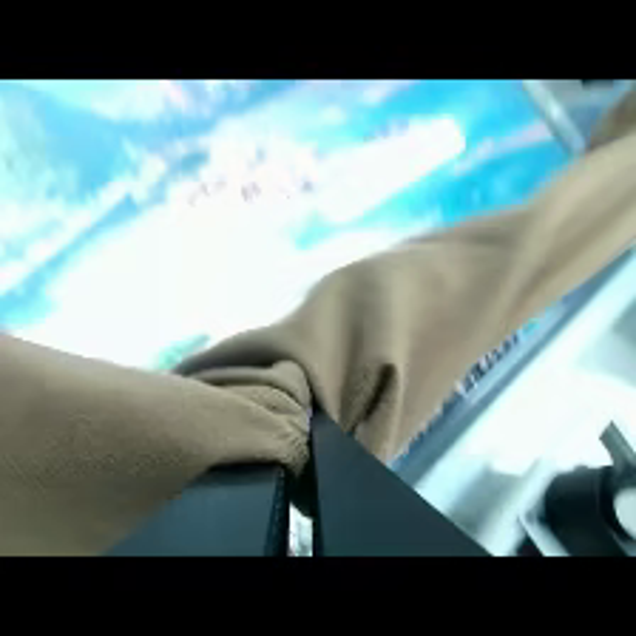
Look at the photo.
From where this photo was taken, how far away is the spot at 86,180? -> Around 631 mm
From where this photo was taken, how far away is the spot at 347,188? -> Around 781 mm
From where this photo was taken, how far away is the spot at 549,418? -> Around 825 mm
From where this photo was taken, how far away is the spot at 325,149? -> Around 786 mm
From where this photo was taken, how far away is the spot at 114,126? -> Around 665 mm
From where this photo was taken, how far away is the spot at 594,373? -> Around 894 mm
